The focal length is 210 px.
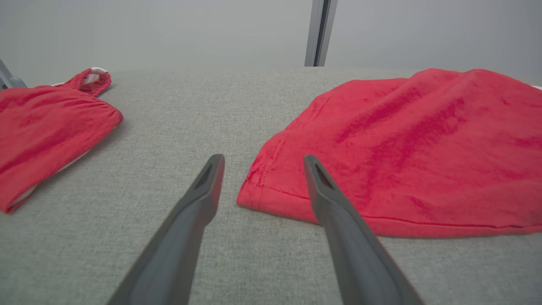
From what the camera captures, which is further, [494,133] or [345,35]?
[345,35]

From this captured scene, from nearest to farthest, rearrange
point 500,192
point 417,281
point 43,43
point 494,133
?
point 417,281, point 500,192, point 494,133, point 43,43

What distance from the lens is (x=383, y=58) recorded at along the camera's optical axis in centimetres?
64.4

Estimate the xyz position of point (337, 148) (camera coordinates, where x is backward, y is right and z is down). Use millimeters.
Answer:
(-175, 57, 2)

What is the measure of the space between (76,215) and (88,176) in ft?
0.126

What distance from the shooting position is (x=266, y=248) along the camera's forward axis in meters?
0.134

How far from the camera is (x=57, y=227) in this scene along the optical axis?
0.467 ft

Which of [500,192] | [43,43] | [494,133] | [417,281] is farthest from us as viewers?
[43,43]

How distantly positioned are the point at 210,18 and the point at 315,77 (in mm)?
415

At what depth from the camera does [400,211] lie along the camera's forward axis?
0.469ft

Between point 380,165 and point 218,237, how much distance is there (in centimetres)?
13.7

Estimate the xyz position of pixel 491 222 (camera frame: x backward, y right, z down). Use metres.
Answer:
(-0.137, 0.157, 0.054)

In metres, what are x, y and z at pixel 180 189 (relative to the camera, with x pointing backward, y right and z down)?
(-0.163, -0.071, 0.035)

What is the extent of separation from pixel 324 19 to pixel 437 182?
0.580 m

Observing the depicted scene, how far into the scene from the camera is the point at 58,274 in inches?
4.80

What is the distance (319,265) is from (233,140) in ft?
0.424

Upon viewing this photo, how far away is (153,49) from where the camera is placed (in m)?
0.614

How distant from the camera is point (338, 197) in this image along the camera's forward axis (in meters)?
0.076

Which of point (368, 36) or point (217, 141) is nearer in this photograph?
point (217, 141)

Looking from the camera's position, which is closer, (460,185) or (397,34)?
(460,185)

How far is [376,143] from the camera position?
6.90 inches

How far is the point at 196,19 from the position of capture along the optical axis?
1.853 ft

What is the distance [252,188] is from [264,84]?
0.195 m
